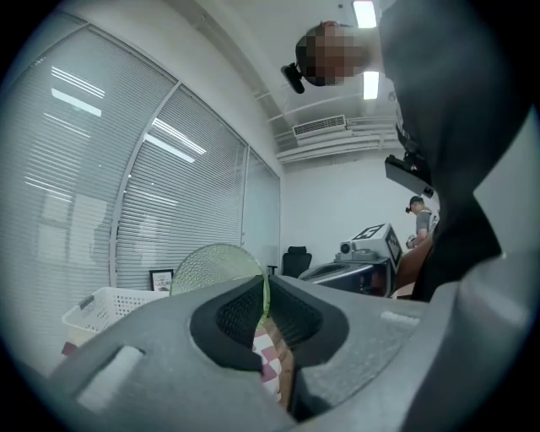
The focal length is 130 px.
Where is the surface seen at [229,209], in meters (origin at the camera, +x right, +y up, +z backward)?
(-0.382, 0.041, -1.241)

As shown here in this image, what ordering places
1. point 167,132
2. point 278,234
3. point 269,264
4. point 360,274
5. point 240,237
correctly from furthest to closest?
point 278,234 → point 269,264 → point 240,237 → point 167,132 → point 360,274

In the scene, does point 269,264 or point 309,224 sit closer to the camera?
point 269,264

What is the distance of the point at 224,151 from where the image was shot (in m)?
1.244

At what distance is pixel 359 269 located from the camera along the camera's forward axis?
0.427 ft

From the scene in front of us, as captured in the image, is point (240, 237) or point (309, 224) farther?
point (309, 224)

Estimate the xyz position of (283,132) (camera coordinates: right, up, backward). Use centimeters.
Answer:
(37.5, 185.4, -258.5)

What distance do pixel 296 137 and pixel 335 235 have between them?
188.3 cm

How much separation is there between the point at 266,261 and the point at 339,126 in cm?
243.2

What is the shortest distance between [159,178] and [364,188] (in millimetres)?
2860

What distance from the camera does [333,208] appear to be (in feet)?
7.115

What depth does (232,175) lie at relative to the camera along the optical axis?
1324 millimetres

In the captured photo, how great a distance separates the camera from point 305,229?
7.482 feet

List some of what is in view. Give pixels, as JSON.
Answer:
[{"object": "cup", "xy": [218, 267]}]

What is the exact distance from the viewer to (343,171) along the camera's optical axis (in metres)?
2.246

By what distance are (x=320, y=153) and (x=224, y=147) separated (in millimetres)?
1797

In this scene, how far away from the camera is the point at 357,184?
81.91 inches

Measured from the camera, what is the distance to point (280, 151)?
2699 millimetres
